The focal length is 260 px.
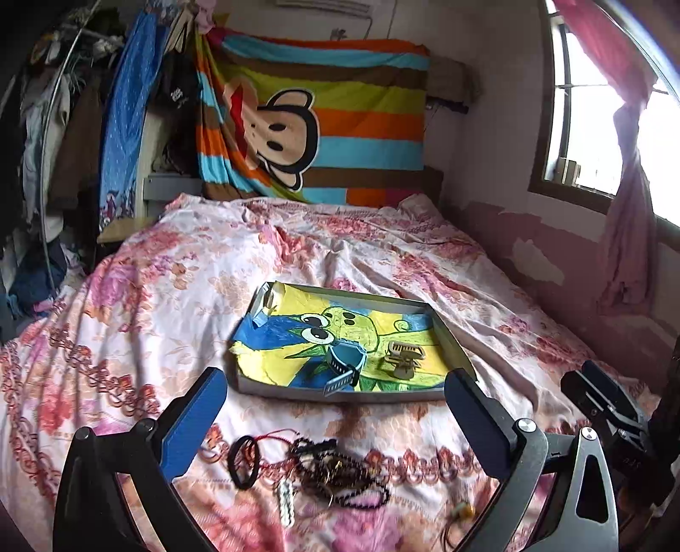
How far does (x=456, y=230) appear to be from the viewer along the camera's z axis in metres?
1.335

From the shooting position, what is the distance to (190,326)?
0.355 m

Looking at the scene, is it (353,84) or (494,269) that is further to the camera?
(353,84)

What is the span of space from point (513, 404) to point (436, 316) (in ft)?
0.794

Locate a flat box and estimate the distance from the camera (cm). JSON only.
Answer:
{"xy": [451, 336], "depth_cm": 45.4}

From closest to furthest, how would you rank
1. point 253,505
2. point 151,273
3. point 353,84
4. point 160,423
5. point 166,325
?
point 160,423 < point 253,505 < point 166,325 < point 151,273 < point 353,84

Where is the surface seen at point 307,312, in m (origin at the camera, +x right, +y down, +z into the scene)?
(-0.055, 0.031, 0.494)

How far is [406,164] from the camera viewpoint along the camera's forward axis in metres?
1.564

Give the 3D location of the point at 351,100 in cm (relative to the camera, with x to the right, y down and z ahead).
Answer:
(9.7, -124.1, 132.1)

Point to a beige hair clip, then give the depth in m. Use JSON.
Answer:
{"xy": [402, 359], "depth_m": 0.379}

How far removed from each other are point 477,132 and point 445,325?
1.683 metres

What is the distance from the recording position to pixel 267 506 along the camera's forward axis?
184mm

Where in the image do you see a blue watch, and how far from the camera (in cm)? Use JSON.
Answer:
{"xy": [347, 361], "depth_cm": 34.8}

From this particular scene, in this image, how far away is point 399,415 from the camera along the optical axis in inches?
12.30

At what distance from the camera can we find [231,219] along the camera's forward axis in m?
0.734

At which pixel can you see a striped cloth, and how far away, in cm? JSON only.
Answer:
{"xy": [323, 123], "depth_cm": 137.4}

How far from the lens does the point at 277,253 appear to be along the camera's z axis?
2.488 feet

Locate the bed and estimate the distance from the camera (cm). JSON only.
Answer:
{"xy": [383, 263], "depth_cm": 84.4}

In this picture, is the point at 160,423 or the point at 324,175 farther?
the point at 324,175

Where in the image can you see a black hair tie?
[243,461]

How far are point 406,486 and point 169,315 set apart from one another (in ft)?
1.340

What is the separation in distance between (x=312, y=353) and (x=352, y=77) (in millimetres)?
1713

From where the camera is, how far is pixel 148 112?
83.0 cm
